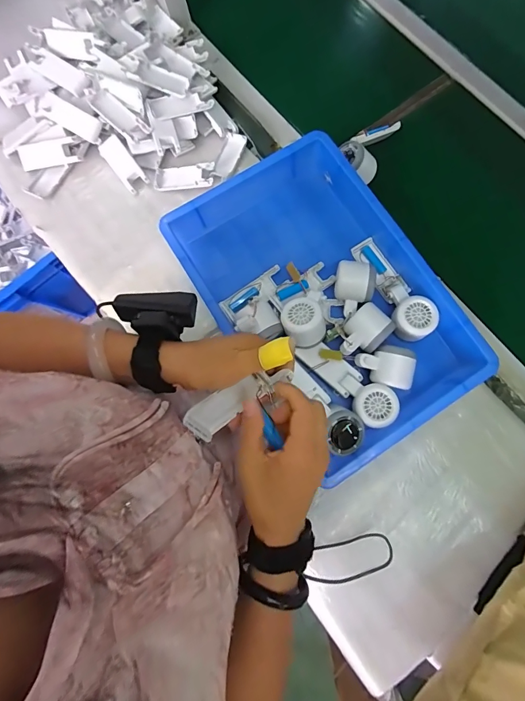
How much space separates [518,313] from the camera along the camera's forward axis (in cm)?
70.2

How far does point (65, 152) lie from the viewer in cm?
62.8

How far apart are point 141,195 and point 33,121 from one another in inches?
8.79

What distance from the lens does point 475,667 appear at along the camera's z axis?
379 mm

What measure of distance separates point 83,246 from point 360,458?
53.9cm

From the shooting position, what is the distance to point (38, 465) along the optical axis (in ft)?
0.780

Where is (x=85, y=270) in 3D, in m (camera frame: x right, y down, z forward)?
(-0.282, -0.136, 0.627)

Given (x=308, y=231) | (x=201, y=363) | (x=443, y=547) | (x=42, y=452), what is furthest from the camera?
(x=308, y=231)

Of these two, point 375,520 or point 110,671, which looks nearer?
point 110,671

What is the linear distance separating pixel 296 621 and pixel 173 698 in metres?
1.224

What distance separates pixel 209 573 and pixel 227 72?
0.776 m

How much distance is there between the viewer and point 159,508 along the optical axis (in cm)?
28.5

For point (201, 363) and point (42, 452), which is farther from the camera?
point (201, 363)

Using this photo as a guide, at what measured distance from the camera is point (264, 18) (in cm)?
79.9

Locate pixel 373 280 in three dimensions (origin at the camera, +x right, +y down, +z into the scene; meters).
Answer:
(0.161, -0.103, 0.516)

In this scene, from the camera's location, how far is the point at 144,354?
340mm

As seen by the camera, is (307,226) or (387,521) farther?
(307,226)

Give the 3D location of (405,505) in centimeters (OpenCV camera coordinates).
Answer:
(19.9, 20.7, 52.0)

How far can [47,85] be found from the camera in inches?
23.92

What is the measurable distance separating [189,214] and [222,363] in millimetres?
302

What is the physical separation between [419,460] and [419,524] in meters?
0.080

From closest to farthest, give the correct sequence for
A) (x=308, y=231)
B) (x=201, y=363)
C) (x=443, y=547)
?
1. (x=201, y=363)
2. (x=443, y=547)
3. (x=308, y=231)

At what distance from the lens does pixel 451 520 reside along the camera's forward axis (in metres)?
0.511
